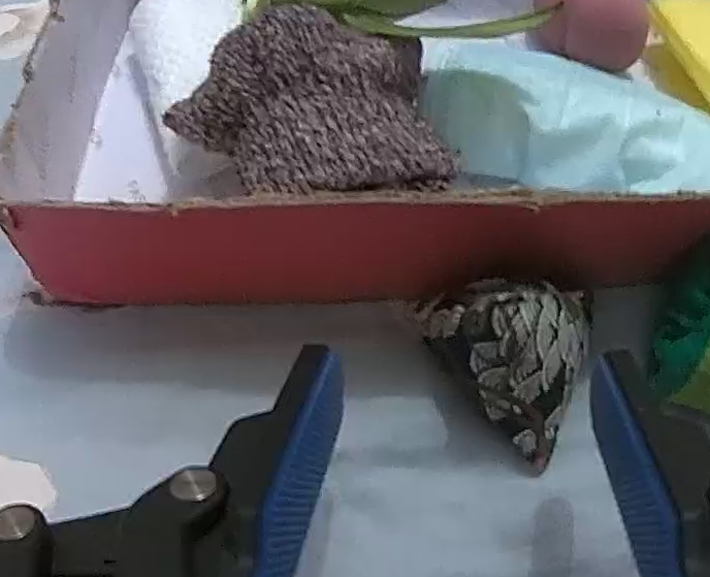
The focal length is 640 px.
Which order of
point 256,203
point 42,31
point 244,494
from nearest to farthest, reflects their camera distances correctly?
point 244,494
point 256,203
point 42,31

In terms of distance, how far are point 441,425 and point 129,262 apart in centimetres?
8.8

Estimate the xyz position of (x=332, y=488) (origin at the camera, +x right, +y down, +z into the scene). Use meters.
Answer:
(-0.007, 0.049, 0.151)

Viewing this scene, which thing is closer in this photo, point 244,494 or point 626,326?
point 244,494

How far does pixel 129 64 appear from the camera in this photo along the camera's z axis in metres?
0.220

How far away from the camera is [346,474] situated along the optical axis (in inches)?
6.00

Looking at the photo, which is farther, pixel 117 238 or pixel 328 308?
pixel 328 308

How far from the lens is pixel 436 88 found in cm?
19.1

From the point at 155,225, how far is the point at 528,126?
0.352 feet

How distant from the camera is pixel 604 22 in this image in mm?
195

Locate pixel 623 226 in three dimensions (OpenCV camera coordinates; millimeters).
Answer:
(65, -14, 144)

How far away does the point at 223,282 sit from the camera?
162 millimetres

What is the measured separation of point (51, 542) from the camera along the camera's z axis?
7.7 cm

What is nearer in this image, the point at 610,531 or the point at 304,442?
the point at 304,442

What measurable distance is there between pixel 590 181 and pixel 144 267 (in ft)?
0.419

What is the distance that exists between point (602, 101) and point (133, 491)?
173mm

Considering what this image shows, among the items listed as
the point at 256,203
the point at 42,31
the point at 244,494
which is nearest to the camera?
the point at 244,494

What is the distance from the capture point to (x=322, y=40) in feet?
0.526

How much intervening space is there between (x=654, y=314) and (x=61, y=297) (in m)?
0.175

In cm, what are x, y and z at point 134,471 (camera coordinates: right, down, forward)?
(-5.7, 4.7, 15.0)

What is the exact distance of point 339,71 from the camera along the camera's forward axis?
161 mm

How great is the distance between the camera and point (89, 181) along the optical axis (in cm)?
19.3

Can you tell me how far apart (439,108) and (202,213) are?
0.293 ft
